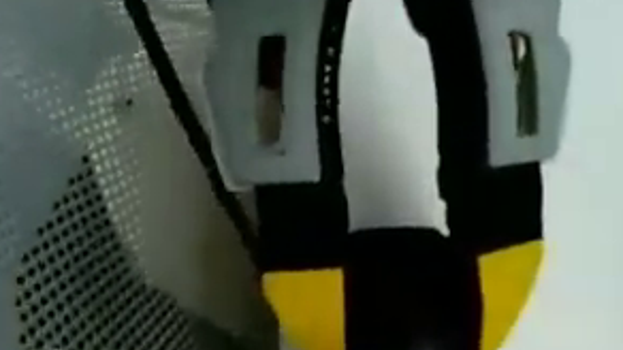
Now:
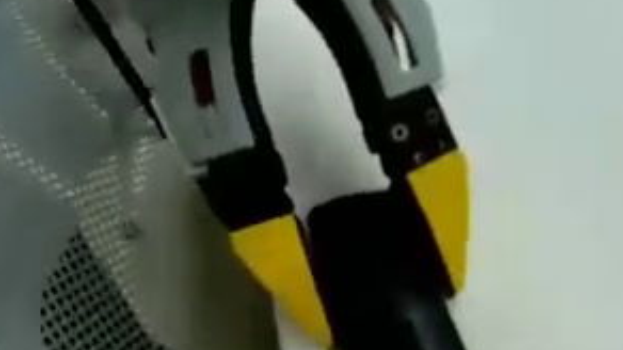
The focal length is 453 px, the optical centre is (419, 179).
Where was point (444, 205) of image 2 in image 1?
[504, 290]
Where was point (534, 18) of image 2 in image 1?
[613, 30]
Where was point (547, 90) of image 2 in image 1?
[612, 126]
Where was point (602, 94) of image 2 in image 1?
out of view
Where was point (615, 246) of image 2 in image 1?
out of view
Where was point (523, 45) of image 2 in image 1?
[597, 62]
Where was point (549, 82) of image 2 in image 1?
[616, 116]
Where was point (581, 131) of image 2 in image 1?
out of view
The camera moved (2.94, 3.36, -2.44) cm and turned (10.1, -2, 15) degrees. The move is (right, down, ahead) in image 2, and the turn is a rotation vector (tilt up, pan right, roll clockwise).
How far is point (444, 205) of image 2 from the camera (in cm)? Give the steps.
Same point in image 1: (504, 290)
Lens distortion: small
With the camera's turn undone = (504, 290) rotated by (-10.1, 2, -15) degrees = (564, 349)
Parallax in y = 349 - 205 = 144 px
Pixels from centre = 349 - 179 = 170 px
Depth = (focal length * move down - pixels from centre * move ahead) / parallax = (453 * 3.36 - 170 * (-2.44)) / 144 = (1522.08 - (-414.8)) / 144 = 1936.88 / 144 = 13.5 cm
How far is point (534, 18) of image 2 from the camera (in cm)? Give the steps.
Same point in image 1: (613, 30)
Lens distortion: too large to triangulate
Estimated depth ≈ 29.0 cm
